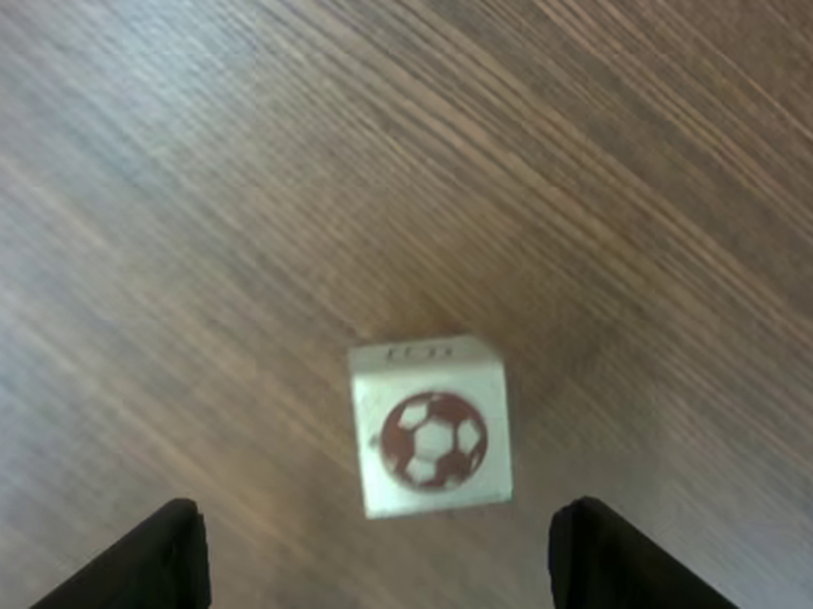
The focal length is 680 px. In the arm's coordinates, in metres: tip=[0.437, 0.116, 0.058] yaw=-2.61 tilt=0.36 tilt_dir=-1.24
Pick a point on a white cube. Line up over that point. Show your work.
White cube: at (427, 385)
Spot straight below the gripper: (371, 452)
Gap right in the picture ≈ 0.011 m
Gap up in the picture ≈ 0.012 m
Picture right, in the arm's axes = (cos(yaw), sin(yaw)) = (cos(-2.61), sin(-2.61)) = (-0.862, -0.507)
Picture up, in the arm's axes = (-sin(yaw), cos(yaw)) = (0.507, -0.862)
Move = gap right × picture right + gap up × picture up = 0.011 × (-0.862, -0.507) + 0.012 × (0.507, -0.862) = (-0.003, -0.016) m
Goal = tip + move = (0.437, 0.116) + (-0.003, -0.016) = (0.434, 0.100) m
Length of the move = √((-0.003)² + (-0.016)²) = 0.016 m
Lined up before moving (within 0.02 m)? 0.016 < 0.02, so yes
